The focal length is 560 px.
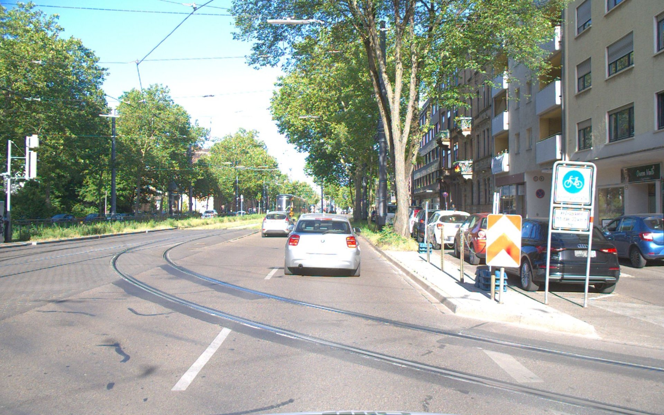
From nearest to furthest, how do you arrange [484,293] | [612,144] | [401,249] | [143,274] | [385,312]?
[385,312] < [484,293] < [143,274] < [401,249] < [612,144]

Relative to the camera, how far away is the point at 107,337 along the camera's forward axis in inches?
251

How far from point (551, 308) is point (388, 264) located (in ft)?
27.0

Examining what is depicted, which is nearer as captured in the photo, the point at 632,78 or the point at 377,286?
the point at 377,286

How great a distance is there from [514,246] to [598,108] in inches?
795

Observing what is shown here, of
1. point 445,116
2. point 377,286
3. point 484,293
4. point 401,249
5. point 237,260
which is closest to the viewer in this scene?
point 484,293

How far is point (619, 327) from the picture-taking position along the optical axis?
7248 mm

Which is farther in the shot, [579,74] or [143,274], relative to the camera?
[579,74]

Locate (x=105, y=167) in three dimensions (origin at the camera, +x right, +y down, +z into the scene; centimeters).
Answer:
(-2431, -364, 5847)

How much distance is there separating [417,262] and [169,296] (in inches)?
295

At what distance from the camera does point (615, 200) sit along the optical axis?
2609 centimetres

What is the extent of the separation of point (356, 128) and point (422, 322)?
3197cm

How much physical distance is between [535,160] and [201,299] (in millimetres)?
28799

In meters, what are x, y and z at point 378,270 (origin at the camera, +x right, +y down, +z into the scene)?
(1.04, 1.59, 13.97)

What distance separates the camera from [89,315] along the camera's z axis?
7726mm

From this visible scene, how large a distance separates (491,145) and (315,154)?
35.8 meters

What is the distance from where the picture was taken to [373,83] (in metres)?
23.8

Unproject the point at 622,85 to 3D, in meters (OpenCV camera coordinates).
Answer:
(12.01, -4.76, 23.56)

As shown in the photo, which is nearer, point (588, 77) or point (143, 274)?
point (143, 274)

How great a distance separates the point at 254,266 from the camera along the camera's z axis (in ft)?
47.3

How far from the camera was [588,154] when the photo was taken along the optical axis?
26.9 metres

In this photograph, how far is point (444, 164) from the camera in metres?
63.9

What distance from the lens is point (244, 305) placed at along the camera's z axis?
855 centimetres
